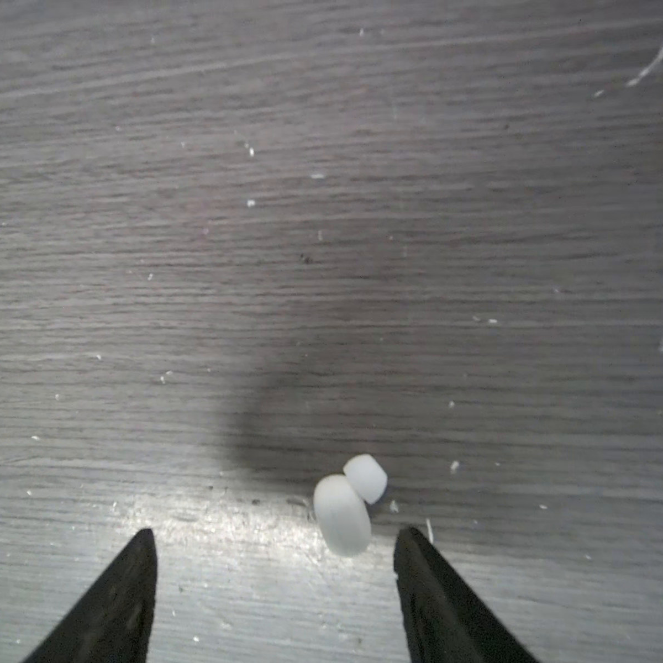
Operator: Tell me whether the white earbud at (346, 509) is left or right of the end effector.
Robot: right
